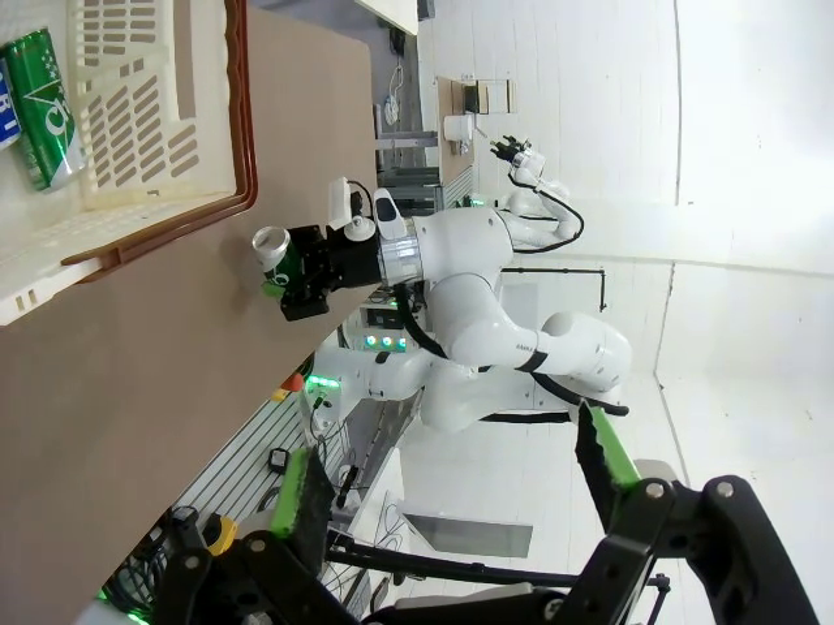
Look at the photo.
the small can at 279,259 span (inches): 3.4
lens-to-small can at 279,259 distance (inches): 22.7
